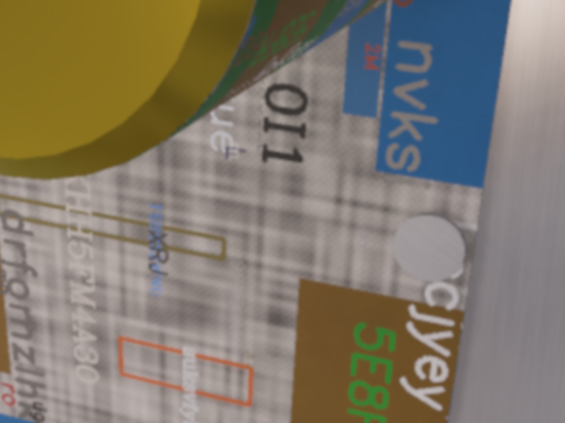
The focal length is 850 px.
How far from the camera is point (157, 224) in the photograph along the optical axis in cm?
24.6

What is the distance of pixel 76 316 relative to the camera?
26.9 cm

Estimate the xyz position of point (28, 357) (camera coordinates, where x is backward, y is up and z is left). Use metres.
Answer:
(-0.282, -0.048, 0.082)

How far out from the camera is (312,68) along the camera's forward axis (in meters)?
0.213

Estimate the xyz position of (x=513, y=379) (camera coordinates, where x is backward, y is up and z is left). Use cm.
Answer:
(-22.9, -4.6, -6.3)

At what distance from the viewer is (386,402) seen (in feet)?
0.794

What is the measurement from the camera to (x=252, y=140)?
0.741ft

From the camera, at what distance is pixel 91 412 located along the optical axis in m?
0.282

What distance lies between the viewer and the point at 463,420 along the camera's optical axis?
0.239m

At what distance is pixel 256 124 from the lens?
0.734 ft
